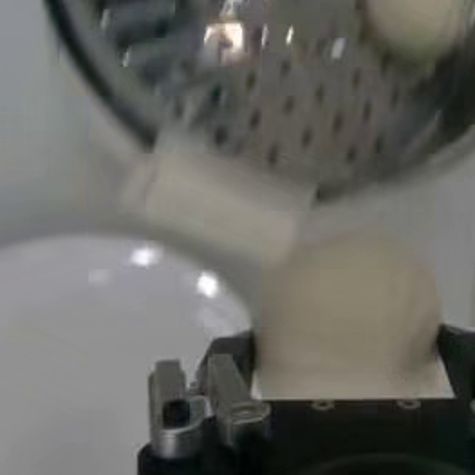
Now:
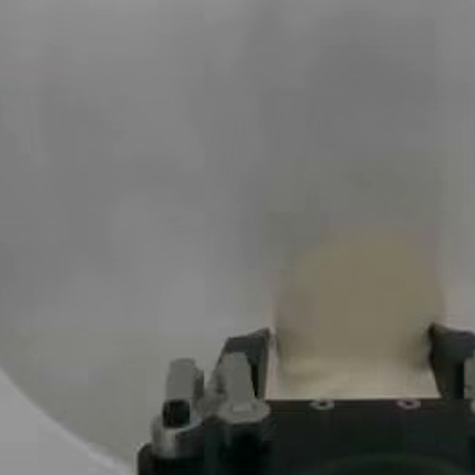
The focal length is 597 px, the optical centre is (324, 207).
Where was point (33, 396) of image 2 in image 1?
out of view
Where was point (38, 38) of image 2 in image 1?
out of view
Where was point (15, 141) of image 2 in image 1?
out of view
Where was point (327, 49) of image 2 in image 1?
[85, 412]
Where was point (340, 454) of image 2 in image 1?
on the gripper
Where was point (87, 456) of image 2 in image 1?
out of view
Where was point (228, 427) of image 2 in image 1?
on the gripper
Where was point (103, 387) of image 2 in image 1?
out of view
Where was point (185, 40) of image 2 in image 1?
[2, 402]
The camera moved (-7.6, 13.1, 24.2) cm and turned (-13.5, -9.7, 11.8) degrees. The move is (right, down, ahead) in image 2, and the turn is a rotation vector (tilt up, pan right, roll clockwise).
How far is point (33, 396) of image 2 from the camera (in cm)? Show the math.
In image 1: out of view, so can't triangulate
Estimated depth ≈ 22.4 cm
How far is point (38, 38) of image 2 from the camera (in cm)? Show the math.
In image 1: out of view, so can't triangulate
Estimated depth ≈ 21.0 cm
